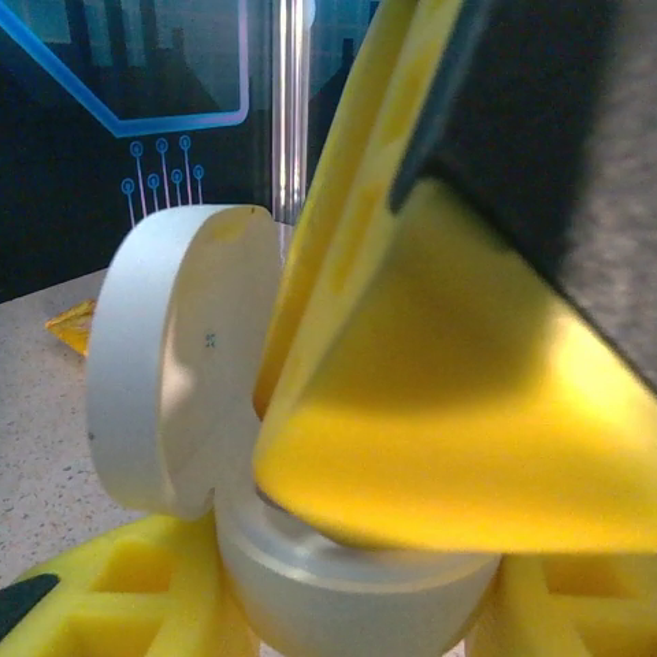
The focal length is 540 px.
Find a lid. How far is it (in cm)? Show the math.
Position in the image: (192, 279)
Endpoints: (156, 511), (199, 206)
Apparent size = √((199 − 156)² + (511 − 206)²) = 308 px
True size ≈ 3.5 cm
Distance from the camera = focal length × true size / apparent size = 540 × 3.5 / 308 = 6.1 cm
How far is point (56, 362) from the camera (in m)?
0.428
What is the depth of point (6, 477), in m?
0.314
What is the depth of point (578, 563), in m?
0.065
